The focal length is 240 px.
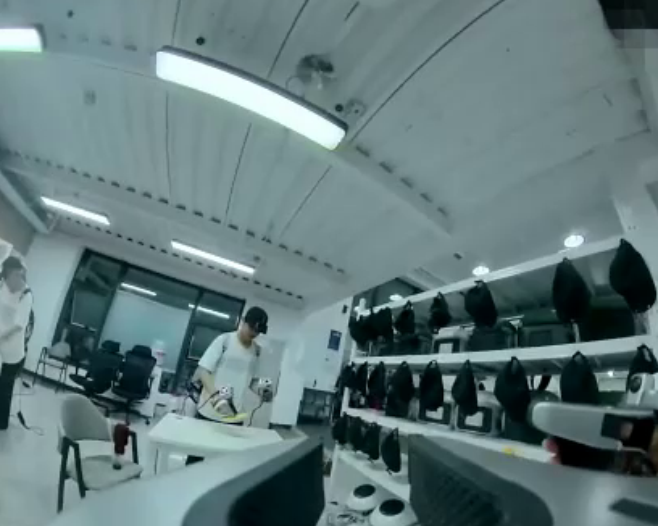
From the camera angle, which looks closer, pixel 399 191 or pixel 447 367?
pixel 447 367

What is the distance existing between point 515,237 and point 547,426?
111.35 inches

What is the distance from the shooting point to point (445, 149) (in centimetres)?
169.8

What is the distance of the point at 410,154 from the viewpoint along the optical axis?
1.830m

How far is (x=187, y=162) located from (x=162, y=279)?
307.4cm

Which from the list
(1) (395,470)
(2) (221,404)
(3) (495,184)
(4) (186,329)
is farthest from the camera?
(4) (186,329)

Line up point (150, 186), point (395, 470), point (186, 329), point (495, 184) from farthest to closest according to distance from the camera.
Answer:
point (186, 329)
point (150, 186)
point (495, 184)
point (395, 470)

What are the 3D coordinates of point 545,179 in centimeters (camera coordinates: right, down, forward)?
(170.5, -77.8, 155.2)

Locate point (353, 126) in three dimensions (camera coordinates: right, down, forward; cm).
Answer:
(16.1, -100.6, 174.4)

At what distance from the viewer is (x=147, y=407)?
3090 millimetres

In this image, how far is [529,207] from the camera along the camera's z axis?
6.059 feet

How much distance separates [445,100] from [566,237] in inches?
77.37

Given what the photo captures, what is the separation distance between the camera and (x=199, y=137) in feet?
6.727

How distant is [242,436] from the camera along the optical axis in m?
1.286

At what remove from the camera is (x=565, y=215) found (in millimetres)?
1726

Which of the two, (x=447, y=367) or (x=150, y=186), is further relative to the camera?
(x=150, y=186)

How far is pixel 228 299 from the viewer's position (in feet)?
16.052

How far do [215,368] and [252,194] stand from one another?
1.797m

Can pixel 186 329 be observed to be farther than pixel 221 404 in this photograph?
Yes

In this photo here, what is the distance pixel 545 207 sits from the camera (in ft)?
5.792

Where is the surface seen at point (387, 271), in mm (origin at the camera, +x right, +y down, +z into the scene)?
(787, 105, 3228)

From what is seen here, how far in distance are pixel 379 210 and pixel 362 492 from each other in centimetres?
255.7

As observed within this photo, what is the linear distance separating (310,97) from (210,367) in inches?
79.17
